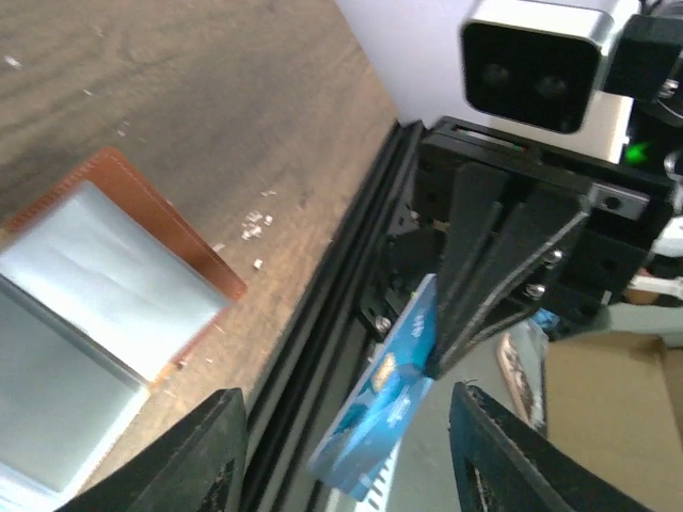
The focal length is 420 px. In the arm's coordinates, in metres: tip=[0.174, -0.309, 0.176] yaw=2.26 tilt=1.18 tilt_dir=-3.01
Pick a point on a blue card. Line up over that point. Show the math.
Blue card: at (376, 415)
Where the gripper would land: (71, 440)
Error right in the image: about 0.030 m
Error up in the image: about 0.003 m
Image right, in the arm's axes = (cos(yaw), sin(yaw)) = (cos(2.26), sin(2.26)) = (-0.636, 0.772)
Image up, in the arm's axes = (-sin(yaw), cos(yaw)) = (-0.772, -0.636)
Move = error right * image right + error up * image up = 0.030 * (-0.636, 0.772) + 0.003 * (-0.772, -0.636) = (-0.021, 0.021) m
New position = tip + move = (0.174, -0.309) + (-0.021, 0.021) = (0.153, -0.288) m
Length of the move = sqrt((-0.021)^2 + 0.021^2) = 0.030 m
Lined up already (within 0.02 m)? 0.030 >= 0.02, so no
